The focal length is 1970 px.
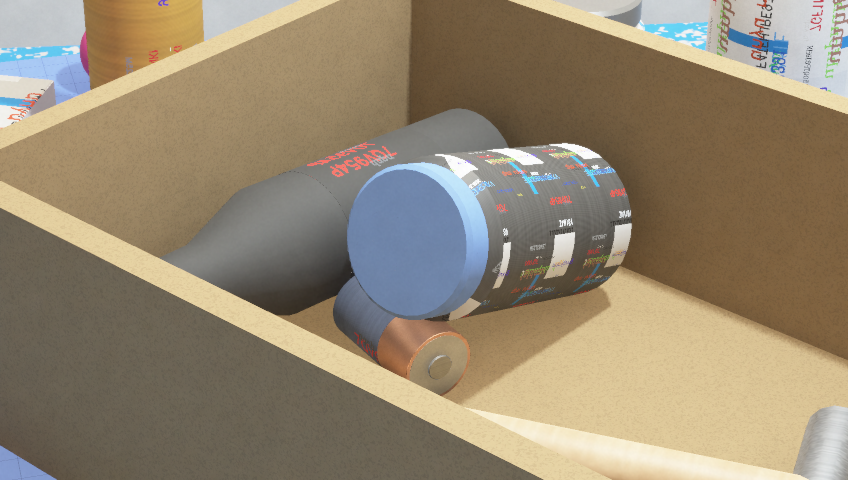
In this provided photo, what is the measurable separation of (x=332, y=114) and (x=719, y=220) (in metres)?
0.194

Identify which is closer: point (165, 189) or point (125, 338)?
point (125, 338)

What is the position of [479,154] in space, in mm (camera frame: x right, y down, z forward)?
(24, -37, 843)

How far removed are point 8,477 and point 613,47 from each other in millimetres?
329

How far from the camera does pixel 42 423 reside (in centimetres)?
79.2

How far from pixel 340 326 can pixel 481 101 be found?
0.154m

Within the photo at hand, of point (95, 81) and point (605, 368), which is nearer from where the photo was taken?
point (605, 368)

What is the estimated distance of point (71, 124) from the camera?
0.819 meters

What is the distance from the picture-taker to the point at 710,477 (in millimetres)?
763

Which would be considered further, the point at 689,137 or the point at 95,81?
the point at 95,81

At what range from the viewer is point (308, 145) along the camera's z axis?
946mm

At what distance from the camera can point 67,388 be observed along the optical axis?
0.769m

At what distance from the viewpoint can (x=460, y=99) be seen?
97.5 centimetres

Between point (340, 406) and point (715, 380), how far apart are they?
0.256 meters

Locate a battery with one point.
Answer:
(403,341)

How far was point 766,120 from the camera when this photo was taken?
85.8 centimetres

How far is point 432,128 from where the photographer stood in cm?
92.9

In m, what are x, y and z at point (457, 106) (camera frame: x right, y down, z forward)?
(0.017, -0.066, 0.978)
